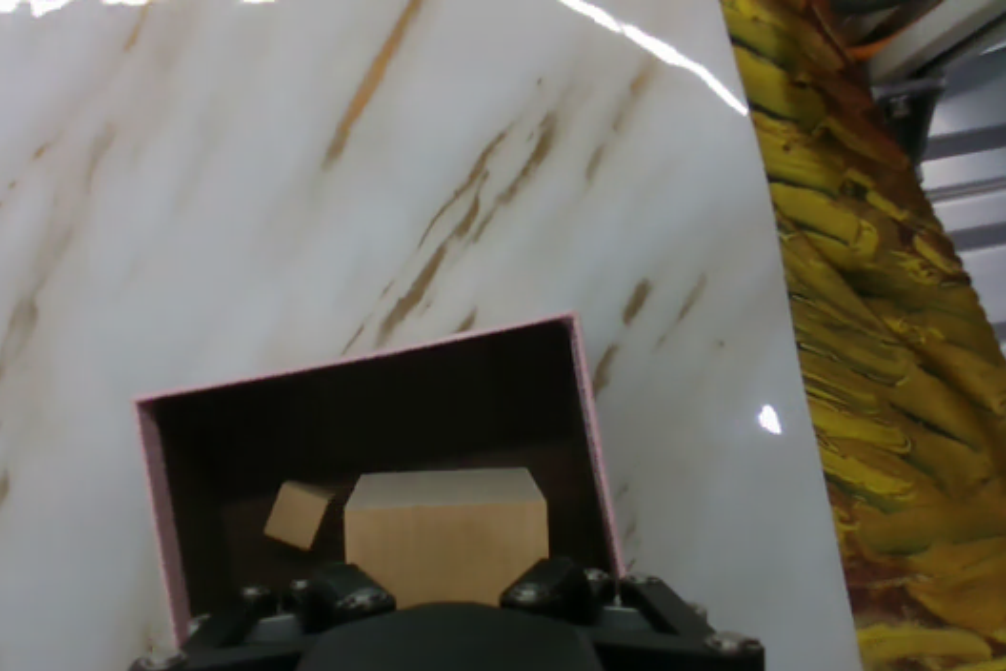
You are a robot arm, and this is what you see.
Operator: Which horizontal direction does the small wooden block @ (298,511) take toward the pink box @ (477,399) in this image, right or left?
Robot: Right
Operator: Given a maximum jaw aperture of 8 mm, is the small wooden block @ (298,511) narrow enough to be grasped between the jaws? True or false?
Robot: False
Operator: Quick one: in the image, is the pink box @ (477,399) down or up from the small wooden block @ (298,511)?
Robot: Up
